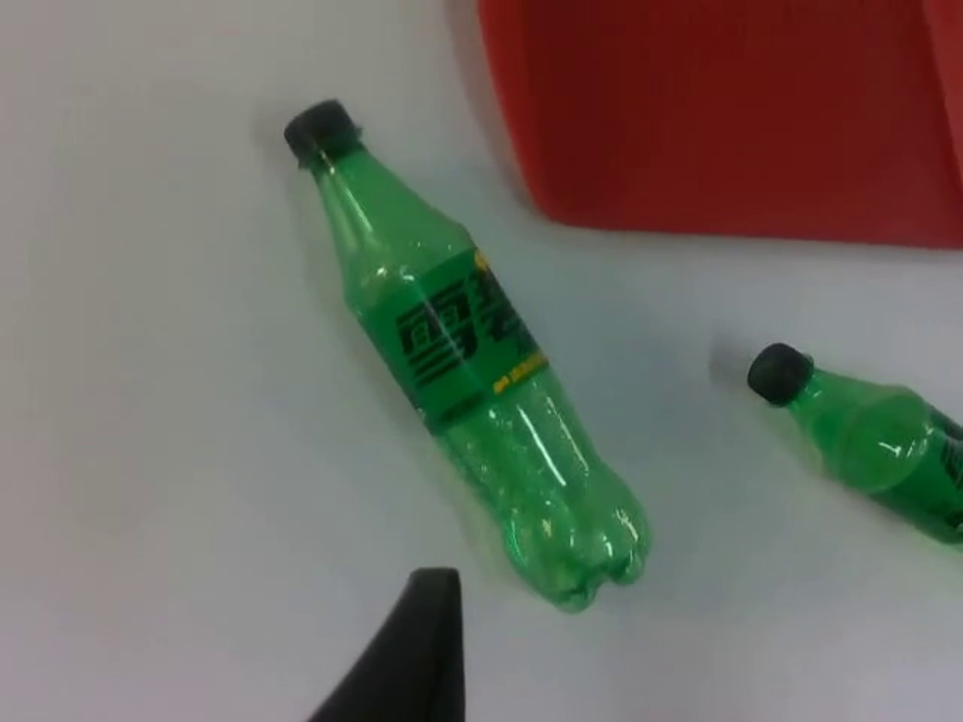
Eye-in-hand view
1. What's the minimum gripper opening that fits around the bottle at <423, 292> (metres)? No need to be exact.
0.06 m
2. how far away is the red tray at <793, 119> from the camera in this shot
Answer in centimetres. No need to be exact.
56 cm
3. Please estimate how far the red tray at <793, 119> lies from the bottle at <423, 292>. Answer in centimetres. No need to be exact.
30 cm
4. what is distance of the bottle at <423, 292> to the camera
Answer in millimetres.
375 mm
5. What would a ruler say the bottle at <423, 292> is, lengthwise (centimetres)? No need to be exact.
24 cm
